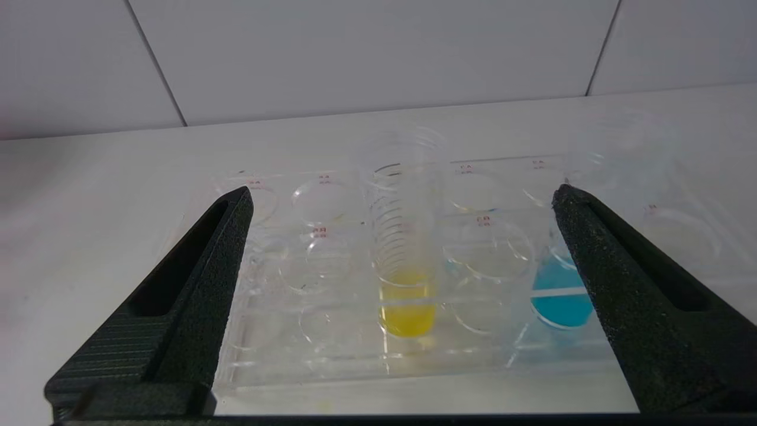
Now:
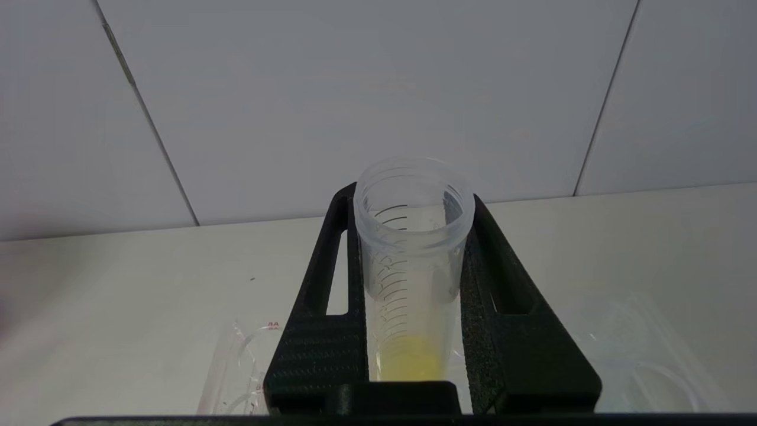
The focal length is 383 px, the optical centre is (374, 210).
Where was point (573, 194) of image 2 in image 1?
[586, 94]
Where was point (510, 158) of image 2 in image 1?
[519, 50]
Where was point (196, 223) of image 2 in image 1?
[183, 124]
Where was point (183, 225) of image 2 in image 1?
[170, 125]
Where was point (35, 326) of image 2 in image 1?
[20, 215]
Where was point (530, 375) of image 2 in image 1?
on the gripper
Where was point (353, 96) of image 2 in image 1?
out of view
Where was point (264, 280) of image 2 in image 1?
[255, 173]
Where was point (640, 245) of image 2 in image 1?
[655, 140]
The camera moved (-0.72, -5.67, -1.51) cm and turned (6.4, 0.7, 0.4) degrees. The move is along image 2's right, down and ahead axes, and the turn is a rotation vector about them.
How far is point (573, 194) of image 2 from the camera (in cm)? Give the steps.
Match in image 1: (586, 94)
Lens distortion: small
Corrected for the turn = (586, 94) rotated by (-6.4, -0.7, -0.4) degrees = (574, 139)
Parallax in y = 139 - 194 = -55 px
Pixels from centre = 139 - 210 = -71 px
Depth = (focal length * move down - pixels from centre * move ahead) / parallax = (383 * (-5.67) - (-71) * (-1.51)) / (-55) = (-2171.61 - 107.21) / (-55) = -2278.82 / (-55) = 41.4 cm
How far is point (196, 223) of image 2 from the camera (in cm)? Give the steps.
Match in image 1: (183, 124)
Lens distortion: small
Corrected for the turn = (183, 124) rotated by (-6.4, -0.7, -0.4) degrees = (180, 169)
Parallax in y = 169 - 223 = -54 px
Pixels from centre = 169 - 210 = -41 px
Depth = (focal length * move down - pixels from centre * move ahead) / parallax = (383 * (-5.67) - (-41) * (-1.51)) / (-54) = (-2171.61 - 61.91) / (-54) = -2233.52 / (-54) = 41.4 cm
